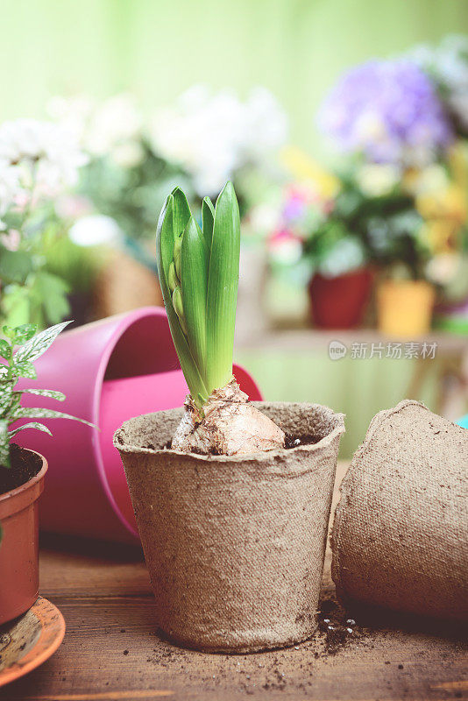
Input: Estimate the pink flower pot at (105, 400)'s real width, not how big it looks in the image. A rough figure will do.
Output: 0.13 m
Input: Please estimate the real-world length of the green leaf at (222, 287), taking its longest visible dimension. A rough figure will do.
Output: 0.09 m
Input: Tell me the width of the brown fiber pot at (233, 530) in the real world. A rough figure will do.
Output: 0.11 m
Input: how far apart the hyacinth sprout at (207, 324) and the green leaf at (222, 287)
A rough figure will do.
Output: 0.02 m
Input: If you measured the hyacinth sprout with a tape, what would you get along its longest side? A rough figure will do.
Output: 0.12 m
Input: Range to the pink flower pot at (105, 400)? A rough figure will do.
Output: 0.56 m
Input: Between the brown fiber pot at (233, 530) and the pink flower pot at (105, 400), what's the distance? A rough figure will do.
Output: 0.15 m
